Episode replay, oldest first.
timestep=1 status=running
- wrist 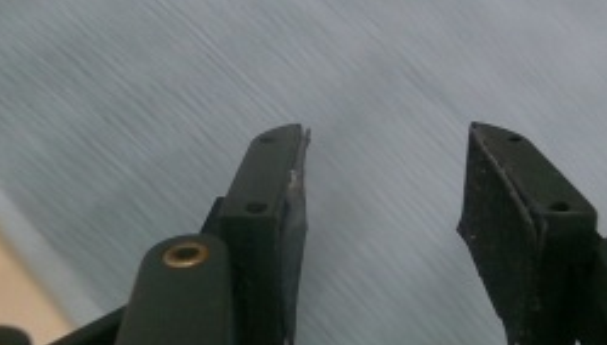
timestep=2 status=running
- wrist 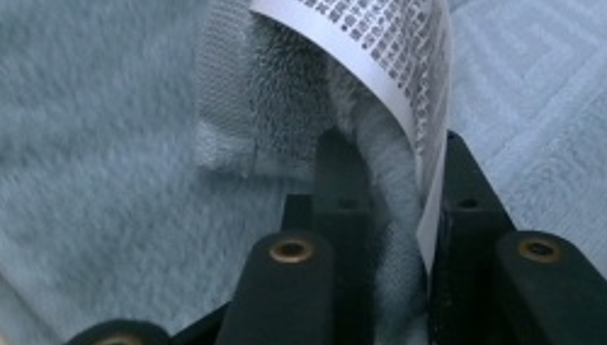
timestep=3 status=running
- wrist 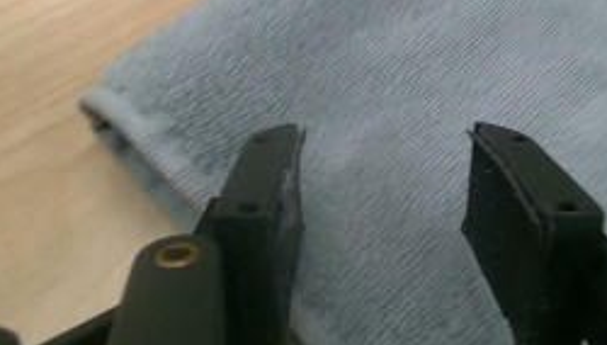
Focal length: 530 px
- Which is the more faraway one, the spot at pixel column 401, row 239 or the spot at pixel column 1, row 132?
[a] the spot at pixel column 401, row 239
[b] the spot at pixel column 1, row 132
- b
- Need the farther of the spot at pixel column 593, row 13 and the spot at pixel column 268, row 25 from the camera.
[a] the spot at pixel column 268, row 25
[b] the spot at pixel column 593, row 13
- b
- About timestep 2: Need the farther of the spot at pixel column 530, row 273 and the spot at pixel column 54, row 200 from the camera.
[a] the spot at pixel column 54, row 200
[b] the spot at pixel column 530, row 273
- a
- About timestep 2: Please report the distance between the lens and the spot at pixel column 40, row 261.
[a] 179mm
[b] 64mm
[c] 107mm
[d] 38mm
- c
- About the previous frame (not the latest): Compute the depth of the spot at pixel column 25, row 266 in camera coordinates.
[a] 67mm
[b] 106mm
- b
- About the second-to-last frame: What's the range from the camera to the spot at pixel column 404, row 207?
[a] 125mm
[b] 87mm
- b
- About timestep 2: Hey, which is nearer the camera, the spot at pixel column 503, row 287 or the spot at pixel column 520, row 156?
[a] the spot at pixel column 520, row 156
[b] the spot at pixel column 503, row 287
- b
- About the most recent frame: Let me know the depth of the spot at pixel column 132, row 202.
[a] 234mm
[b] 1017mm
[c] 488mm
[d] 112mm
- d
